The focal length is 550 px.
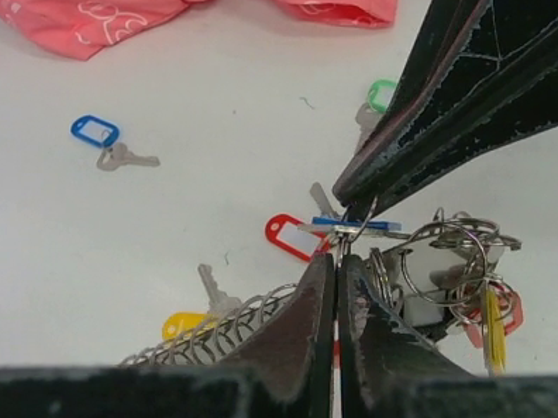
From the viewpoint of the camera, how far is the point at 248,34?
475 mm

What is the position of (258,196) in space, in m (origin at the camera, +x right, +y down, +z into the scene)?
(-0.013, -0.009, 0.391)

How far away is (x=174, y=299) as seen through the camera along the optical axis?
369mm

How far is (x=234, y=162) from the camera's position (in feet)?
1.351

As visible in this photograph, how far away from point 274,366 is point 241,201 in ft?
1.038

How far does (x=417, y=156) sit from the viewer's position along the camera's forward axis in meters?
0.124

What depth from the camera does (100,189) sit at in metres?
0.433

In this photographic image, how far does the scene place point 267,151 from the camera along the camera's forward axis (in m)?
0.409

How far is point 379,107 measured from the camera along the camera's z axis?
0.395 meters

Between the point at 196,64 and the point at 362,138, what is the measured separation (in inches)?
6.65

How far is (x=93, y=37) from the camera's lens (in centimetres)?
50.2

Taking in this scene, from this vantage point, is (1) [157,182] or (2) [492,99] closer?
(2) [492,99]

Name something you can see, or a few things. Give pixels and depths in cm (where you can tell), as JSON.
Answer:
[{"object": "keyring", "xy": [444, 259]}, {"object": "green tag", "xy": [379, 95]}, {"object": "red tag", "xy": [288, 235], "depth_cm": 36.7}]

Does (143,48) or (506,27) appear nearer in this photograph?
(506,27)

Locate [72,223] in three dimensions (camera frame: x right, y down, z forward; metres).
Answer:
(-0.150, 0.010, 0.423)

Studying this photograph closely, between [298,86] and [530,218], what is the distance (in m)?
0.203

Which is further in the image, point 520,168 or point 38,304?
point 38,304

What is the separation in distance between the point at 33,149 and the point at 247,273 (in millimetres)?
228
